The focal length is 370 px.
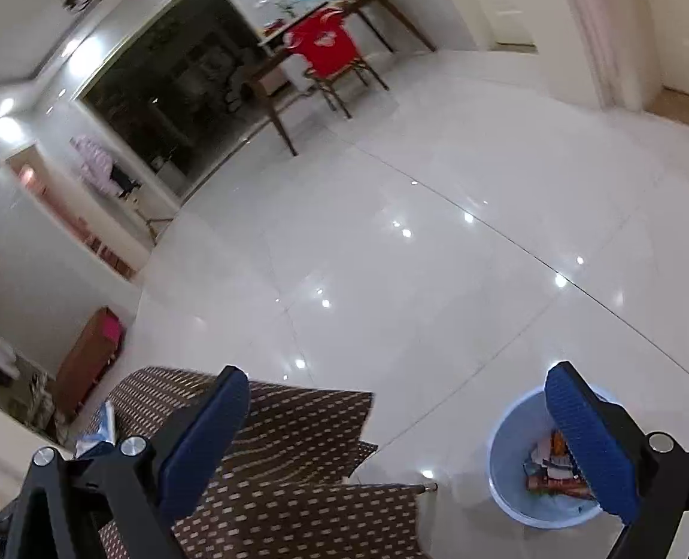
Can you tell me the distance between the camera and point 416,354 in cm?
110.2

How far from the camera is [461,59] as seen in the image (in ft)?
7.41

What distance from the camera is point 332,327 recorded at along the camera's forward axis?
140.9 centimetres

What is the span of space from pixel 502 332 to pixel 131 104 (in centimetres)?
505.2

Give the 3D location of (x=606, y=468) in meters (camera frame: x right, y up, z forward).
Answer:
(0.062, -0.048, 0.065)

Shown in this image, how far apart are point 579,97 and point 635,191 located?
0.63 metres

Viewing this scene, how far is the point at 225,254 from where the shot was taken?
2484mm

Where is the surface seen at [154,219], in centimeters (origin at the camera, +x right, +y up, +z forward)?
(-241.5, 72.3, 419.5)

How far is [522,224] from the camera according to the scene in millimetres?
1130

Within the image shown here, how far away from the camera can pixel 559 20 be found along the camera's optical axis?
3.237 feet

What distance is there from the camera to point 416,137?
189.0 cm

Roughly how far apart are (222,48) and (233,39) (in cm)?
17.9

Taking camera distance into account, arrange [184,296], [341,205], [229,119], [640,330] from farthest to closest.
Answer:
[229,119], [184,296], [341,205], [640,330]

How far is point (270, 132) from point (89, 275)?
96.22 inches

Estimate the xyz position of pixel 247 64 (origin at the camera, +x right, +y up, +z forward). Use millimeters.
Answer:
(-1359, 2757, 4146)

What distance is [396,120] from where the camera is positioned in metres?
2.19

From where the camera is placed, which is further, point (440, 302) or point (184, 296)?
point (184, 296)

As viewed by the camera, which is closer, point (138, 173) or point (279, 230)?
point (279, 230)

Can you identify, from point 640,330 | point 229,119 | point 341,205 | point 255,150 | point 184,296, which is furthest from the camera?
point 229,119

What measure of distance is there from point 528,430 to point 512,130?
134.1 centimetres

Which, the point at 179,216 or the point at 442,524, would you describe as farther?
the point at 179,216

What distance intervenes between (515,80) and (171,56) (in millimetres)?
4206

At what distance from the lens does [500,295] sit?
3.406 feet
